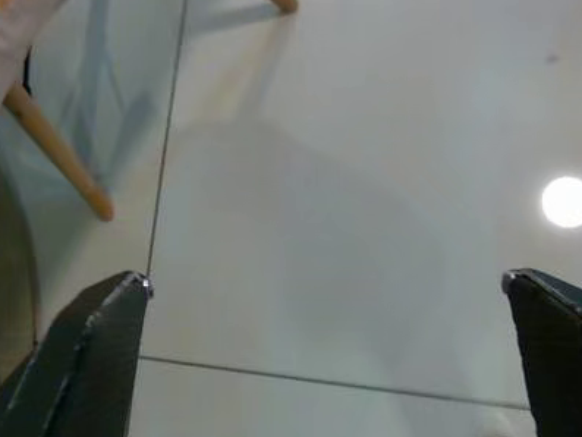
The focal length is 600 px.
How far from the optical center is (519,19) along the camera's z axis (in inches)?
29.67

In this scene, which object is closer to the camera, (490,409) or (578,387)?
(578,387)

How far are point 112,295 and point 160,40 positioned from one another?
0.829m

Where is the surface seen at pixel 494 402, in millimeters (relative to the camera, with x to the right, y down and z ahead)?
(231, 208, 679)

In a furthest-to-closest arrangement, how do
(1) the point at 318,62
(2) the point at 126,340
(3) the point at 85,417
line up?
(1) the point at 318,62
(2) the point at 126,340
(3) the point at 85,417

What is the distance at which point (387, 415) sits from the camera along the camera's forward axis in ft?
2.311

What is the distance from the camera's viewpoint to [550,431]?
0.094 m

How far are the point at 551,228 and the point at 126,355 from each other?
2.238ft

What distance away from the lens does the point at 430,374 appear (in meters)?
0.702

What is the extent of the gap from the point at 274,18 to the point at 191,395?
20.24 inches

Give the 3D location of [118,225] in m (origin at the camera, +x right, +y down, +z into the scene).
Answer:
(-0.240, 0.009, 0.837)

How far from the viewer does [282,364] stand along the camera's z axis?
74.9cm

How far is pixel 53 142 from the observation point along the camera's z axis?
2.350 feet

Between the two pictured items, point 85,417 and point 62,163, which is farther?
point 62,163

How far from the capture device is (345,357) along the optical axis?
2.396ft

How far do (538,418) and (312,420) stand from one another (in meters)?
0.660

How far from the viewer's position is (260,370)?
75.4 cm

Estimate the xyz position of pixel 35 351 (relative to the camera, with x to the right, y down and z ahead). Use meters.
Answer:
(-0.035, 0.018, 0.082)

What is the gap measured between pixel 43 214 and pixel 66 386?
2.806ft

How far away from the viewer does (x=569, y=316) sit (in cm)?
9.0

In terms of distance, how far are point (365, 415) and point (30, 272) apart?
49.5 cm

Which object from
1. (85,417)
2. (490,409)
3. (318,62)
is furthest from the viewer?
(318,62)
